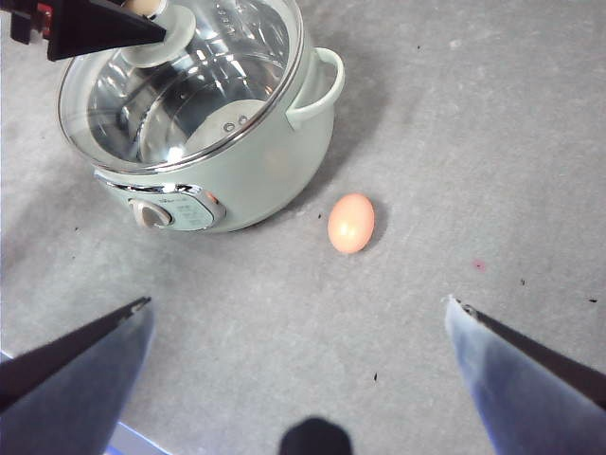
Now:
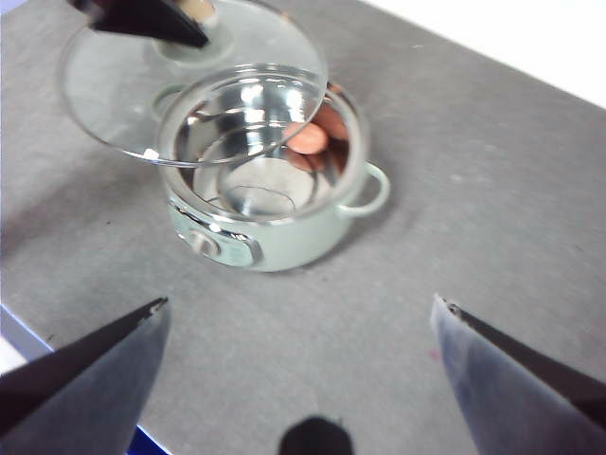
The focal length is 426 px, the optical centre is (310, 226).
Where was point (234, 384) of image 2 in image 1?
[240, 365]
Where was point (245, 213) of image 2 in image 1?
hidden
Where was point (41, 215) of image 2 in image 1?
[12, 243]
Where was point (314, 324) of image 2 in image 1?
[318, 271]
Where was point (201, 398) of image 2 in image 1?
[206, 391]
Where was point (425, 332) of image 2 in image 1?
[458, 240]
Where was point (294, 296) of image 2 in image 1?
[287, 246]
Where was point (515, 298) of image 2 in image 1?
[571, 161]
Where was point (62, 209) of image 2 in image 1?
[30, 230]
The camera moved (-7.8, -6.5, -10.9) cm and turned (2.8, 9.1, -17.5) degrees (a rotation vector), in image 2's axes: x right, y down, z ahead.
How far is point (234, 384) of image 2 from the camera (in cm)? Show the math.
Same point in image 1: (240, 365)
Lens distortion: small
Corrected for the turn = (240, 365) rotated by (-2.8, -9.1, 17.5) degrees = (122, 355)
Parallax in x = 122 - 234 = -112 px
Pixels from centre = 122 - 310 = -188 px
Depth = (focal length * move right - pixels from centre * move ahead) / parallax = (426 * (-7.8) - (-188) * (-10.9)) / (-112) = (-3322.8 - 2049.2) / (-112) = -5372 / (-112) = 48.0 cm
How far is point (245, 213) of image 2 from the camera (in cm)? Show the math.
Same point in image 1: hidden, so can't triangulate
Depth ~ 57.6 cm
